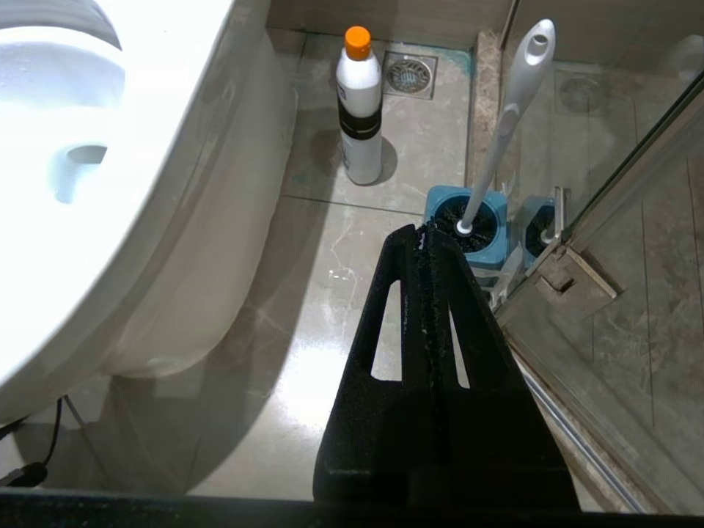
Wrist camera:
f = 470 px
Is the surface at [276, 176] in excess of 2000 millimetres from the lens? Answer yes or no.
no

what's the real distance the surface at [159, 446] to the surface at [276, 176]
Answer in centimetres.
44.7 centimetres

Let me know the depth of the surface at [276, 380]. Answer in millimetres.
703 millimetres

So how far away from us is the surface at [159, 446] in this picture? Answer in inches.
26.8 inches

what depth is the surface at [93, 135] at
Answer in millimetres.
569 millimetres

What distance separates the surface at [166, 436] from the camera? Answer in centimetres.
68.5 centimetres

